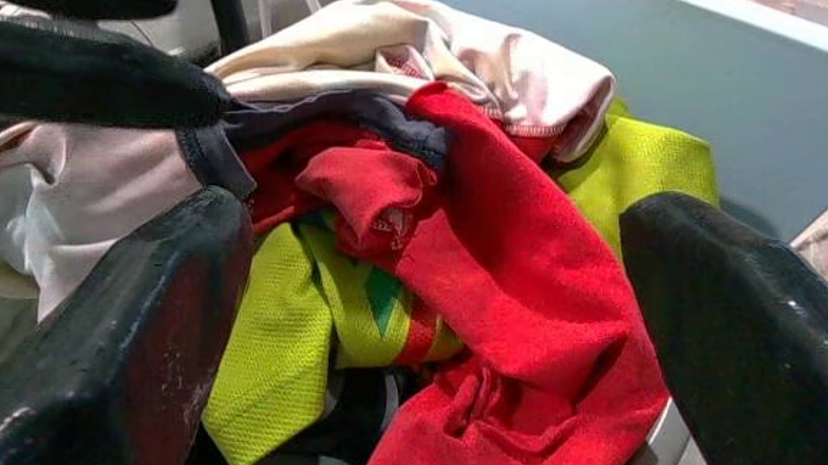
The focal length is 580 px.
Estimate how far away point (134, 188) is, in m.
0.24
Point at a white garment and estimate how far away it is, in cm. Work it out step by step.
Pixel: (386, 45)
Opposite edges: (267, 37), (608, 102)
Size in pixels = sqrt((608 - 267)^2 + (102 - 37)^2) = 347 px
Actual size: about 18.8 cm
Distance from the camera = focal length * actual size / size in pixels = 580 * 18.8 / 347 = 31.4 cm
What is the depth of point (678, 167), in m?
0.30
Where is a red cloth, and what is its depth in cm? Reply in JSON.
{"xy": [524, 425], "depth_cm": 23.7}
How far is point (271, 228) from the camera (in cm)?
27.9
